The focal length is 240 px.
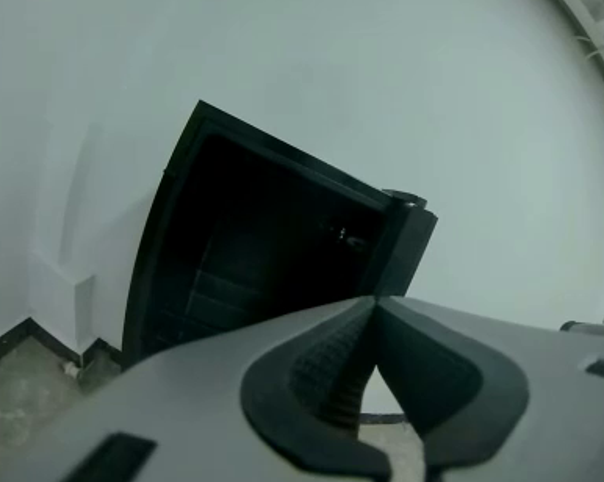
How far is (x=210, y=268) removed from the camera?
683 mm

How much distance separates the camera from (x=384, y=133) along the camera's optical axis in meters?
0.678

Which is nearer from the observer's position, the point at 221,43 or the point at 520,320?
the point at 221,43

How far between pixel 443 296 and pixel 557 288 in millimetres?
987

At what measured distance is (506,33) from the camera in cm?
53.0

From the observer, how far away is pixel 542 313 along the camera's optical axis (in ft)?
3.215

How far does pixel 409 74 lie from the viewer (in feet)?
2.026

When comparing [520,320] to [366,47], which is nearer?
[366,47]

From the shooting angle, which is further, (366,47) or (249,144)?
(366,47)

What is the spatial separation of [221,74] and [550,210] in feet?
5.225

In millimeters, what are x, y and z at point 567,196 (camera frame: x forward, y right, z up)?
(775, 1458, 167)

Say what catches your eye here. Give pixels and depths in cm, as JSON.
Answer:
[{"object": "fridge", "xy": [251, 249], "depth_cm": 67.2}]

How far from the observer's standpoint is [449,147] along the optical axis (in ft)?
2.273

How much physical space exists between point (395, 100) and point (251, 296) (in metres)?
0.762

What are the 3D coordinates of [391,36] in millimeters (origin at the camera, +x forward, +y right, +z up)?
(577, 268, 700)

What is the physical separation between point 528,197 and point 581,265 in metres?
0.943

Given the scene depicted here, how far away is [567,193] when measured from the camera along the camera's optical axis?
77.0 cm

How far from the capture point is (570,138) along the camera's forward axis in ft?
2.221
